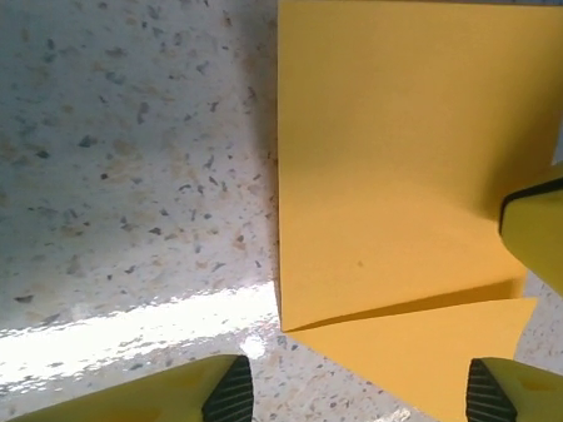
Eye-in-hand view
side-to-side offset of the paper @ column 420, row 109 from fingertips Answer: 17 mm to the right.
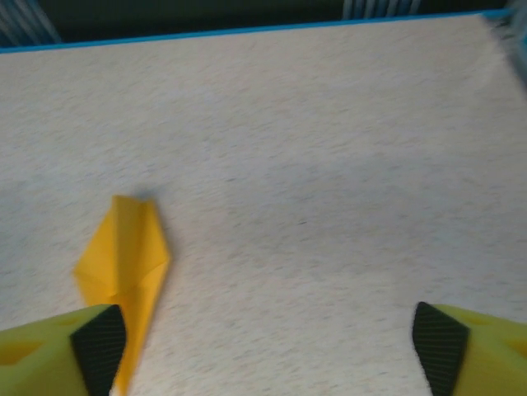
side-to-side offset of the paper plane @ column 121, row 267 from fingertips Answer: 141 mm to the left.
